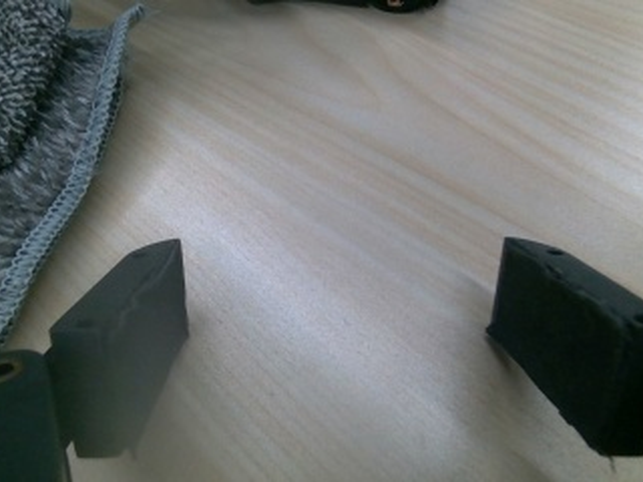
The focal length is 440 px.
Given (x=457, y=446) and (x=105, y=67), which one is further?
(x=105, y=67)

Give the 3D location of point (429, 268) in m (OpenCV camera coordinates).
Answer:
(0.027, 0.007, 0.110)

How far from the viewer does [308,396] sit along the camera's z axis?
9.5cm

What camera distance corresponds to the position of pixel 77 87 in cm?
11.9

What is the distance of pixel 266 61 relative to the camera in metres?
0.15

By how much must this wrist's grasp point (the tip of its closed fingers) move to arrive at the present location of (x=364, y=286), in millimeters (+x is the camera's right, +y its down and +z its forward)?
(7, 5, -5)

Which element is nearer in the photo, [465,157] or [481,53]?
[465,157]

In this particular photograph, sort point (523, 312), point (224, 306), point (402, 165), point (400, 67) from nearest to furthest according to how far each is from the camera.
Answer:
point (523, 312), point (224, 306), point (402, 165), point (400, 67)

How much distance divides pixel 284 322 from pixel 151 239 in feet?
0.14

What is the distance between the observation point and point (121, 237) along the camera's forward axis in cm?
11.3

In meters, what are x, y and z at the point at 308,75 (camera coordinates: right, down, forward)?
(-0.004, -0.055, 0.144)

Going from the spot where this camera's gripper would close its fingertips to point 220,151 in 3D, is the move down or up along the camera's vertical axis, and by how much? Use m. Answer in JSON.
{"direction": "up", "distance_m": 0.033}

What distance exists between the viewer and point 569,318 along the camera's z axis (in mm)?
71

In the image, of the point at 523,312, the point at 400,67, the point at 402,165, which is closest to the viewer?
the point at 523,312

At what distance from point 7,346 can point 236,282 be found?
53 millimetres

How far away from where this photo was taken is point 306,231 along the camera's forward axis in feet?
0.38

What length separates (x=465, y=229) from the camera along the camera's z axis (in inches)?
4.56

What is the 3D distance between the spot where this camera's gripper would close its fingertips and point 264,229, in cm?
2.1

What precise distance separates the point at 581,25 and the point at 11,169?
0.19 meters

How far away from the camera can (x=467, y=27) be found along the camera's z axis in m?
0.16

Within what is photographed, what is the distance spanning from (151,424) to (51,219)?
0.06 metres

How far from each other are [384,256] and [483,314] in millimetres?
27

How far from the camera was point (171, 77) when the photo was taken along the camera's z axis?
14.2 centimetres

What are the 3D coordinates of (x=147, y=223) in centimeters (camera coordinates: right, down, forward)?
(-4.6, -0.5, 11.5)

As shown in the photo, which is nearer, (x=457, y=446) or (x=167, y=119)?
(x=457, y=446)

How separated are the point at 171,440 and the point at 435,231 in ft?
0.26

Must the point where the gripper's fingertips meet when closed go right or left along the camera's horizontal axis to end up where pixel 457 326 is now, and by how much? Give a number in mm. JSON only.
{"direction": "right", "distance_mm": 28}
